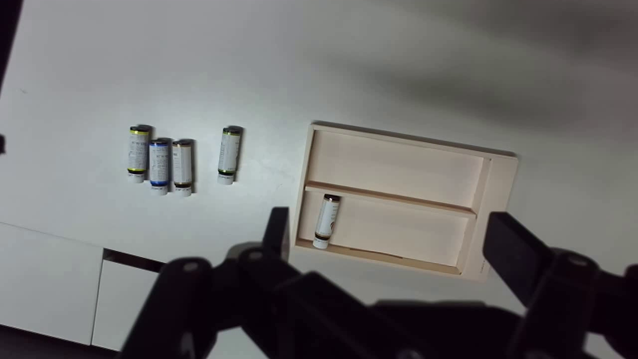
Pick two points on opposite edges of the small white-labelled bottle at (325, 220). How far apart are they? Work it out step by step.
True size: about 8.2 cm
Edge pixels: (319, 248), (332, 195)
Size in pixels = sqrt((332 - 319)^2 + (248 - 195)^2) = 55 px
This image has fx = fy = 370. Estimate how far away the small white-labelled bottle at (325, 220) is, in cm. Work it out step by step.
Depth = focal length * true size / size in pixels = 370 * 8.2 / 55 = 55.2 cm
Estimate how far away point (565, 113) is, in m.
0.501
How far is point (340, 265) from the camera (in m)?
0.558
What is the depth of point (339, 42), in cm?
49.0
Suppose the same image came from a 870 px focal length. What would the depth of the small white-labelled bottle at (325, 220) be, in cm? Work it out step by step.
Depth = focal length * true size / size in pixels = 870 * 8.2 / 55 = 129.7 cm
